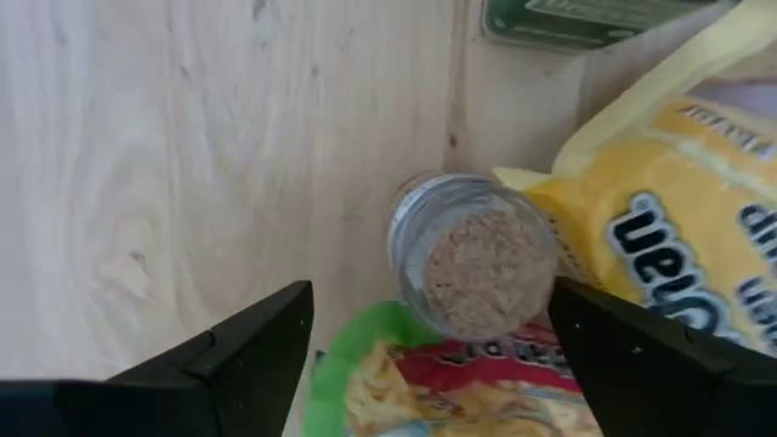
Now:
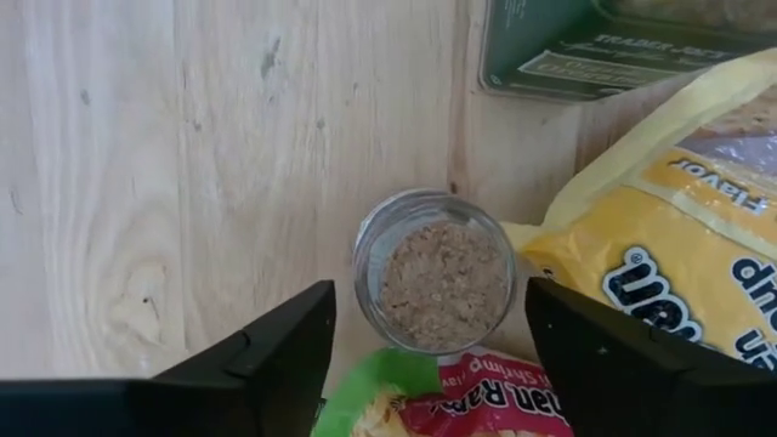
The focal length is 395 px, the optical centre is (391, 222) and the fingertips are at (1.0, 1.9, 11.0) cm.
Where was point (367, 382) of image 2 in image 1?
[365, 335]
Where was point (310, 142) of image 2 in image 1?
[304, 92]
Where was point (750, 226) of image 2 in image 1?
[759, 172]
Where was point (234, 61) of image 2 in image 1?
[224, 3]
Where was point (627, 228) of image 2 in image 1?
[633, 175]
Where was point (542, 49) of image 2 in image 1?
out of view
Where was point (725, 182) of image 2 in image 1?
[735, 128]
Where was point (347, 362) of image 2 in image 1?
[345, 316]
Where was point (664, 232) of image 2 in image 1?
[671, 178]
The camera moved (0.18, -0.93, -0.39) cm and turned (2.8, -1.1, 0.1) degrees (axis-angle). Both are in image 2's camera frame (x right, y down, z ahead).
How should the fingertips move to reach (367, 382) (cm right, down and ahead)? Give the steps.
Same point in image 1: (365, 335)
Lens distortion: small
Without the rotation = (365, 335) rotated by (-2.8, 1.1, -0.1) degrees = (372, 356)
Parallax in y = 356 - 382 = -26 px
Pixels from centre = 356 - 222 = 134 px
Depth = (focal length · move down - pixels from centre · move ahead) / parallax = (395 · (-0.93) - 134 · (-0.39)) / (-26) = (-367.35 - (-52.26)) / (-26) = -315.09 / (-26) = 12.1 cm
Right of the camera = (x - centre x) · depth / focal length = (367 - 391) · 12.1 / 395 = -0.7 cm
Down from the camera = (y - centre y) · depth / focal length = (382 - 222) · 12.1 / 395 = 4.9 cm
Offset = (right, down, depth) - fingertips = (-0.7, 4.9, 12.1) - (1.0, 1.9, 11.0) = (-1.7, 3.0, 1.1) cm
Is that point where the fingertips would close? no
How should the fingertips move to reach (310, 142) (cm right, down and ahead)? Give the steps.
Same point in image 1: (304, 92)
Lens distortion: small
Without the rotation = (304, 92) rotated by (-2.8, 1.1, -0.1) degrees = (313, 114)
Parallax in y = 114 - 142 = -28 px
Pixels from centre = 114 - 222 = -108 px
Depth = (focal length · move down - pixels from centre · move ahead) / parallax = (395 · (-0.93) - (-108) · (-0.39)) / (-28) = (-367.35 - 42.12) / (-28) = -409.47 / (-28) = 14.6 cm
Right of the camera = (x - centre x) · depth / focal length = (310 - 391) · 14.6 / 395 = -3.0 cm
Down from the camera = (y - centre y) · depth / focal length = (142 - 222) · 14.6 / 395 = -3.0 cm
Offset = (right, down, depth) - fingertips = (-3.0, -3.0, 14.6) - (1.0, 1.9, 11.0) = (-4.0, -4.9, 3.6) cm
Is that point where the fingertips would close? no
